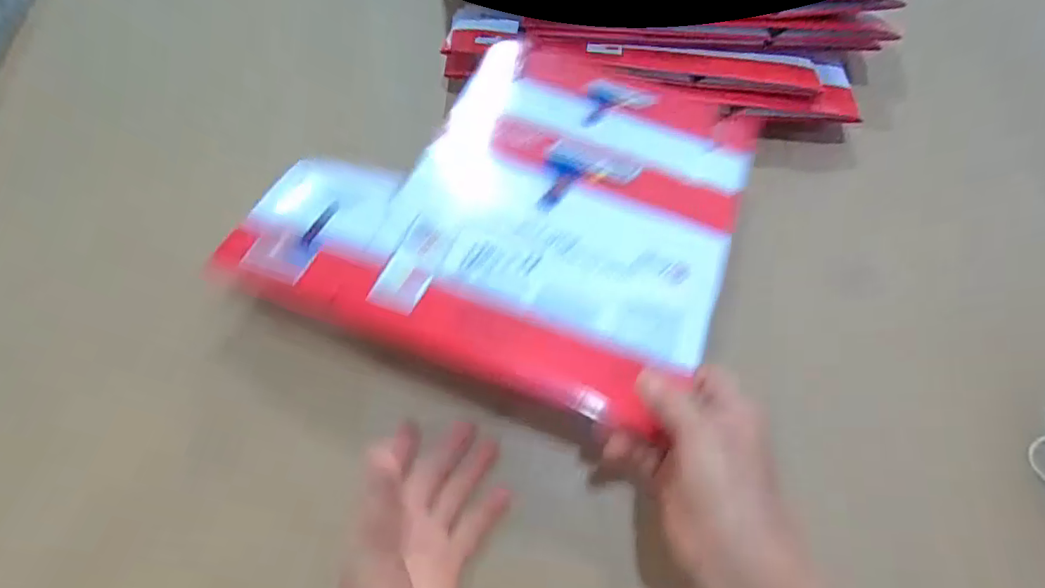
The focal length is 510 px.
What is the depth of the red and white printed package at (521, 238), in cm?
39.3
